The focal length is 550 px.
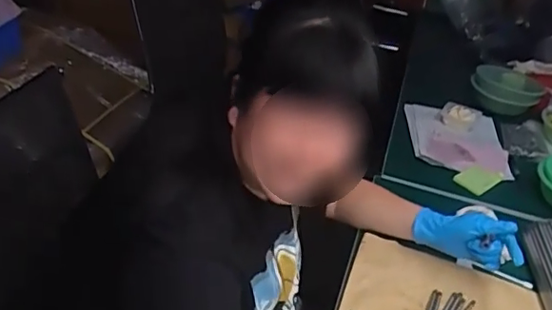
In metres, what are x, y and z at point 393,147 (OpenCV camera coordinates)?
(0.273, -0.017, 1.257)

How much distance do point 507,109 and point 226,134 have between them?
96.9 cm

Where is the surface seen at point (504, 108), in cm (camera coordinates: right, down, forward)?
(62.6, -12.6, 147.3)

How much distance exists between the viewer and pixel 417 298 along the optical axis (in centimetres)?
87.3

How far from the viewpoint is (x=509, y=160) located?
1271 millimetres

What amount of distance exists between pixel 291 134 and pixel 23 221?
0.766m

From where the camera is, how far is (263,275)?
0.772 metres

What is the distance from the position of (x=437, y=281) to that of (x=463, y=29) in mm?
1249

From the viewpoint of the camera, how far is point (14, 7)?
84.87 inches

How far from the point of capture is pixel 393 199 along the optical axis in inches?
38.89

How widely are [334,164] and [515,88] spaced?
1.030 metres

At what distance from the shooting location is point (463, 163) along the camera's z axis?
3.957 feet

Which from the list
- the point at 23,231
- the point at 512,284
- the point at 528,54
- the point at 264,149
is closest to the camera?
the point at 264,149

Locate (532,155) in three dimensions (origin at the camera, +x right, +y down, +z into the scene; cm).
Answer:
(61.4, 0.1, 128.7)

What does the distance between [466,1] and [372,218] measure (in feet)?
3.913

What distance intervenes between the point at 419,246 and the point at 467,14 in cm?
125.9

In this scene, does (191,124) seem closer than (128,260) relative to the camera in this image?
Yes

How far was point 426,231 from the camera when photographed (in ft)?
2.970

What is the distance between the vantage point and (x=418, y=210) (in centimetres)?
97.8

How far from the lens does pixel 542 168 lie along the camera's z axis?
44.91 inches

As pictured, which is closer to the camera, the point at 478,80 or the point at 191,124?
the point at 191,124

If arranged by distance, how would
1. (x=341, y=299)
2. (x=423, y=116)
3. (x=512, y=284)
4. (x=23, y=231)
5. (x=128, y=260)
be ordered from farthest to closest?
1. (x=423, y=116)
2. (x=23, y=231)
3. (x=128, y=260)
4. (x=512, y=284)
5. (x=341, y=299)

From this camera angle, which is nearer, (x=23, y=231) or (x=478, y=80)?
(x=23, y=231)
